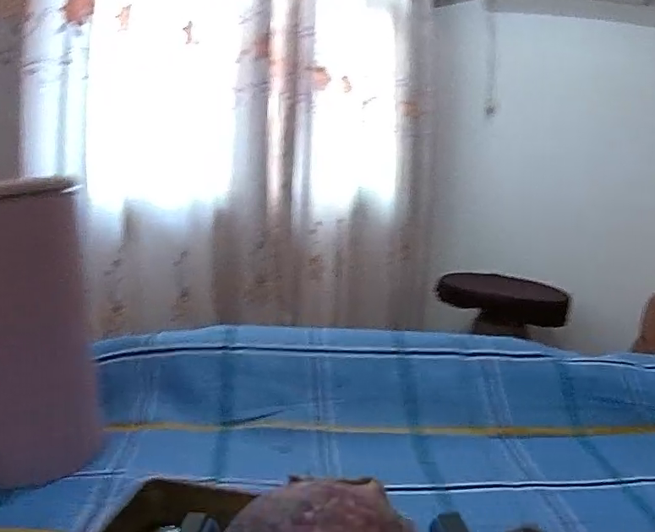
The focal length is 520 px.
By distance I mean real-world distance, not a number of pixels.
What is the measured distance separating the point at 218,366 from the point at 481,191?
93.83 inches

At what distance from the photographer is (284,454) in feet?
1.202

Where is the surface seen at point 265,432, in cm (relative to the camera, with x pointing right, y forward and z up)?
(-4.9, 39.2, -13.1)

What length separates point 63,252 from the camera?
13.00 inches

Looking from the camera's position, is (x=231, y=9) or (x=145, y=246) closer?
(x=145, y=246)

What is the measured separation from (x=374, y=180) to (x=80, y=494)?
202.5cm

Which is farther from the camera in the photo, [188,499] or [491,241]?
[491,241]

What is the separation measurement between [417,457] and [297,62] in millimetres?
1467

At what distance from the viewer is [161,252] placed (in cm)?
123.9

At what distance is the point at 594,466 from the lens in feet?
1.173

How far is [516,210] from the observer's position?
8.281 ft

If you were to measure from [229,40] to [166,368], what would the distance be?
46.33 inches

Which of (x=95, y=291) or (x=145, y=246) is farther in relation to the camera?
(x=145, y=246)

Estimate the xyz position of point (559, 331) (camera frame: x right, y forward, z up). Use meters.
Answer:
(1.176, 2.424, -0.284)

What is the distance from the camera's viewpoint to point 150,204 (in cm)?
121.2

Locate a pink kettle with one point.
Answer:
(0, 333)

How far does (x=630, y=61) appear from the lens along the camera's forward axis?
2.143 m

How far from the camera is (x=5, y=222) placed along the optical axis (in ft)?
0.945
